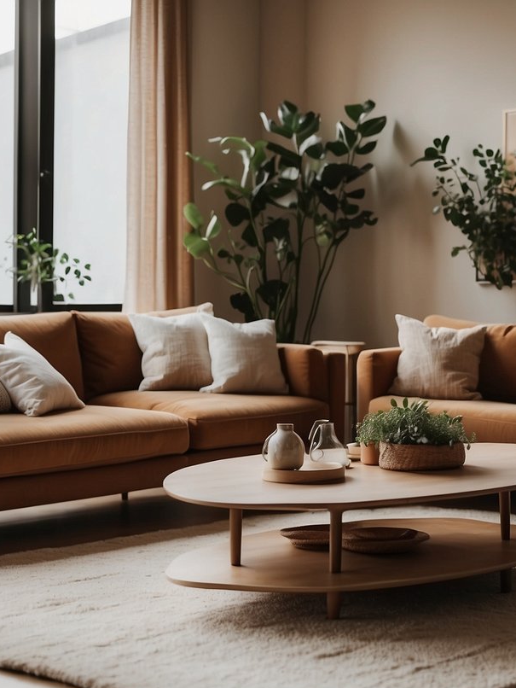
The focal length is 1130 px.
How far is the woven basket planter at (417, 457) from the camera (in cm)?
355.9
